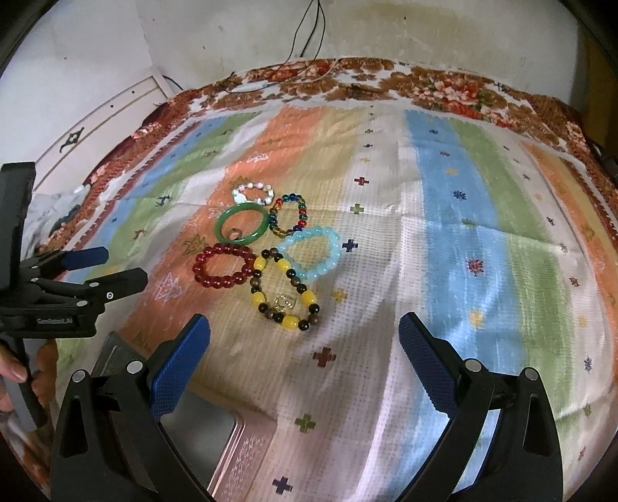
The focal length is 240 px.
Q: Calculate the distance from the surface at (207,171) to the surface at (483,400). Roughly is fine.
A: About 47cm
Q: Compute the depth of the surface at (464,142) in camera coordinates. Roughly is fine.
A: About 37cm
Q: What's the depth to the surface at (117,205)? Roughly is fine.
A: About 40cm
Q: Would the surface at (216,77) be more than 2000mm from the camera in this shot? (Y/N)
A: N
